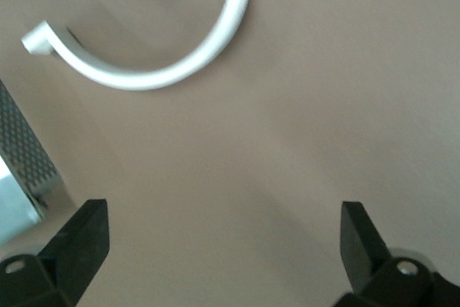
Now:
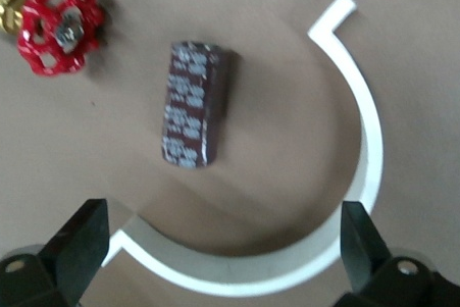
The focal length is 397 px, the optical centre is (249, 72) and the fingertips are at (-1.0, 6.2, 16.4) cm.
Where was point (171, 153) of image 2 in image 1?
out of view
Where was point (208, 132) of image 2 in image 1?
out of view
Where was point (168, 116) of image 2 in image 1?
out of view
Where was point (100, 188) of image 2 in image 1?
[40, 2]
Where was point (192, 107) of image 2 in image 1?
out of view
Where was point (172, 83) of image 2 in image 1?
out of view
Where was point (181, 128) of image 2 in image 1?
out of view
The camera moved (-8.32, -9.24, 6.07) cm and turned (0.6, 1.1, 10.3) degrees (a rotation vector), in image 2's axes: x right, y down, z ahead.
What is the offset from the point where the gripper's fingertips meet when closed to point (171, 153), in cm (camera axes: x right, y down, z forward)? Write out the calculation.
In image 1: out of view, so can't triangulate
Estimated depth ≈ 20.3 cm
Right of the camera = (x − centre x) × depth ÷ focal length = (171 − 249) × 20.3 ÷ 397 = -4.0 cm
Down from the camera = (y − centre y) × depth ÷ focal length = (153 − 72) × 20.3 ÷ 397 = 4.1 cm
Offset = (right, down, depth) − fingertips = (-4.0, 4.1, 20.3) − (-1.0, 6.2, 16.4) = (-3.0, -2.1, 3.9) cm
Between the fingers? no
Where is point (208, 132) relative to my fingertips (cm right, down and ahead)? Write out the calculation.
In image 1: out of view, so can't triangulate
Estimated depth ≈ 20.1 cm
Right of the camera = (x − centre x) × depth ÷ focal length = (208 − 249) × 20.1 ÷ 397 = -2.1 cm
Down from the camera = (y − centre y) × depth ÷ focal length = (132 − 72) × 20.1 ÷ 397 = 3.0 cm
Offset = (right, down, depth) − fingertips = (-2.1, 3.0, 20.1) − (-1.0, 6.2, 16.4) = (-1.1, -3.2, 3.7) cm
Between the fingers? no
